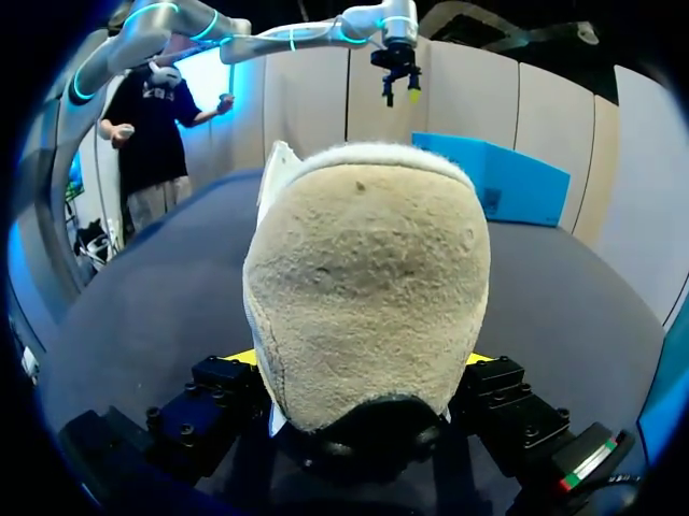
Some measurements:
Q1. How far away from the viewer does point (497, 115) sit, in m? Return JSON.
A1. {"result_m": 1.335}

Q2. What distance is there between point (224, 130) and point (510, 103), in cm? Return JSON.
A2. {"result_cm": 245.8}

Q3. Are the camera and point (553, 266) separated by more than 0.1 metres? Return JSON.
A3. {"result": true}

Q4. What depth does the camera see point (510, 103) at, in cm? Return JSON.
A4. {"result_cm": 123.3}

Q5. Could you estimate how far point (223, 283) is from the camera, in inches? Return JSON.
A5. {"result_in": 7.4}

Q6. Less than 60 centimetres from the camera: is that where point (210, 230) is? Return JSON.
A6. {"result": true}

